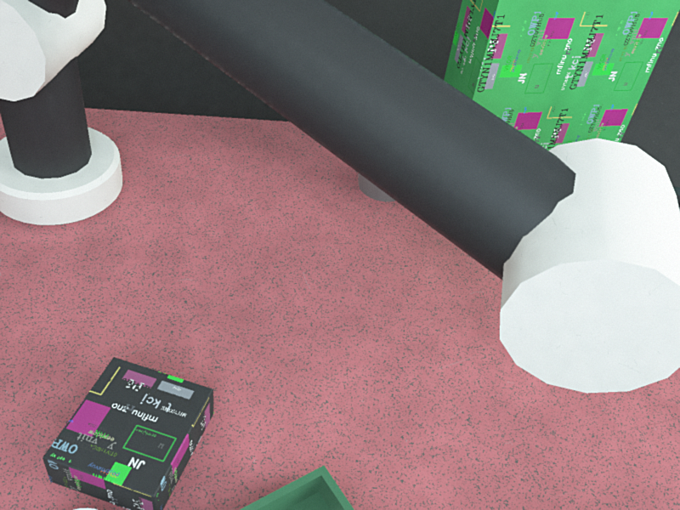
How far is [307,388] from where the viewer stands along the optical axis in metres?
0.511

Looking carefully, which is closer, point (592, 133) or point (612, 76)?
point (612, 76)

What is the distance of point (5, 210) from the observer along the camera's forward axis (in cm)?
59.8

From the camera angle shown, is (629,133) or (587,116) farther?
(629,133)

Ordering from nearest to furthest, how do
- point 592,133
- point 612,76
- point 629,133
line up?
point 612,76, point 592,133, point 629,133

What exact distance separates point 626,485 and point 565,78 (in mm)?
321

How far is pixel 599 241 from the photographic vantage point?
297mm

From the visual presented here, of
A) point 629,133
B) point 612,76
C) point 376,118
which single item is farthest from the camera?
point 629,133

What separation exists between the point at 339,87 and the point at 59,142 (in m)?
0.316

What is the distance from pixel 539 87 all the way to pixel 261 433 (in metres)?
0.356

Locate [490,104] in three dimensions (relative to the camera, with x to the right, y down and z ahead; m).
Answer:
(0.124, -0.125, 0.589)

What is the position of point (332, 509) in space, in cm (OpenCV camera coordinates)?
(-0.4, 15.7, 43.8)

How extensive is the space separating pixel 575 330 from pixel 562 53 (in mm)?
328

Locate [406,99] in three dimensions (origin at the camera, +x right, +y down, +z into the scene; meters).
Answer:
(0.033, -0.077, 0.350)

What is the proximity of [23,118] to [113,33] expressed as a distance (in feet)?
0.911

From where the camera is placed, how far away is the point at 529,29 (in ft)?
1.796

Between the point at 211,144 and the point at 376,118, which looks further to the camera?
the point at 211,144

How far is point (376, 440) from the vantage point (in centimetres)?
48.5

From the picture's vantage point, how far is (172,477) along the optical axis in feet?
1.422

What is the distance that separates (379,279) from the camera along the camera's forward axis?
600mm

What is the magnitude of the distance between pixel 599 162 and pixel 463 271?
286 mm

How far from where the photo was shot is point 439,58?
0.833 meters

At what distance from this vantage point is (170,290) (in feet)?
1.855
